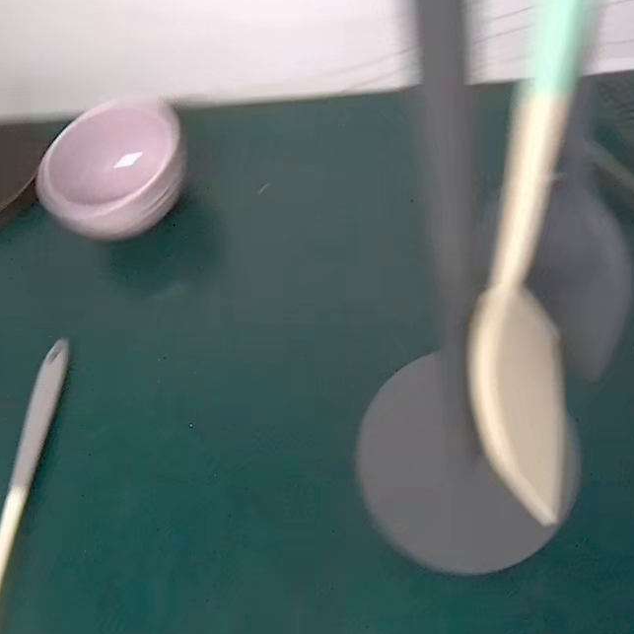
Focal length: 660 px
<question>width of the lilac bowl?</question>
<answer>4.7 inches</answer>
